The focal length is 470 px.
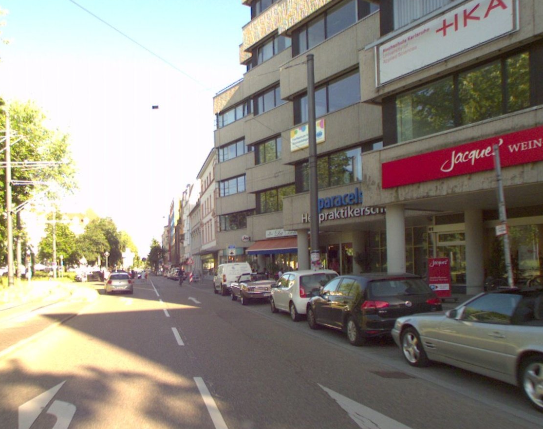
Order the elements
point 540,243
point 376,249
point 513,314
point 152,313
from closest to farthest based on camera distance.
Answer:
point 513,314, point 152,313, point 540,243, point 376,249

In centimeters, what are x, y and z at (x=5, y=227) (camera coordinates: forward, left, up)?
(2712, 1694, -64)

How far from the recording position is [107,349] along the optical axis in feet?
27.5

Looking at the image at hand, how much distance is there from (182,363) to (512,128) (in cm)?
1236

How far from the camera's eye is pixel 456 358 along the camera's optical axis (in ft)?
24.4

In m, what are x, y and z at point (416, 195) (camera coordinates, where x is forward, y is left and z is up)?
(17.80, -4.49, 0.53)

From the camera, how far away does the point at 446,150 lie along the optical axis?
1701 centimetres

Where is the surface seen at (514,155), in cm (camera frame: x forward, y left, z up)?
(1559, -629, 150)

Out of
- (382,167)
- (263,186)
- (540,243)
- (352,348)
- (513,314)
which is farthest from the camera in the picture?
(263,186)

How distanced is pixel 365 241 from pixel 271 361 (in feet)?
81.6

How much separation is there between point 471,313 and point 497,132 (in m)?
10.1

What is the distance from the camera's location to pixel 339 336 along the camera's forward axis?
11291 mm

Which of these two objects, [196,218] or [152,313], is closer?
[152,313]

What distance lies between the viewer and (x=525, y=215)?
21.5 m

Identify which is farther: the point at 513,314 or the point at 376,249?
the point at 376,249

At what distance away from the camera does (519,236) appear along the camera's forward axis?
85.2 ft

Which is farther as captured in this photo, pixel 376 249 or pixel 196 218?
pixel 196 218

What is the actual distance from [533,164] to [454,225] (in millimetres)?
8290

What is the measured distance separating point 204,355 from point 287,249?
26501mm

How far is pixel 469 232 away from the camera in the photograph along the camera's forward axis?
22.1m

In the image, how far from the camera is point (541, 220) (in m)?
21.1

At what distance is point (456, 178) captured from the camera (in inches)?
665

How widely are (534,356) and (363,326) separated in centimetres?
412
